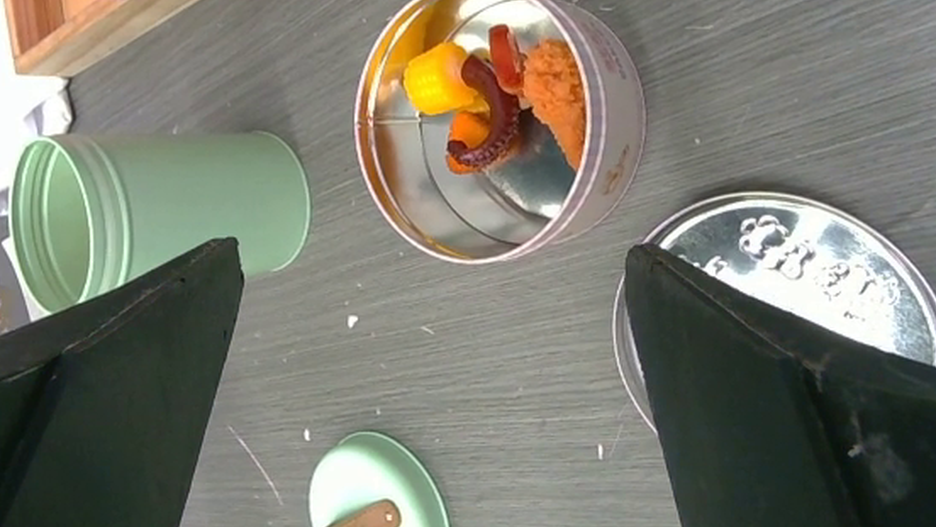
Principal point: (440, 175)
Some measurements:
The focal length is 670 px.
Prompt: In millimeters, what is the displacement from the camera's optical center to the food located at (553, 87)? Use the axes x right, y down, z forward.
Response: 53, -41, 310

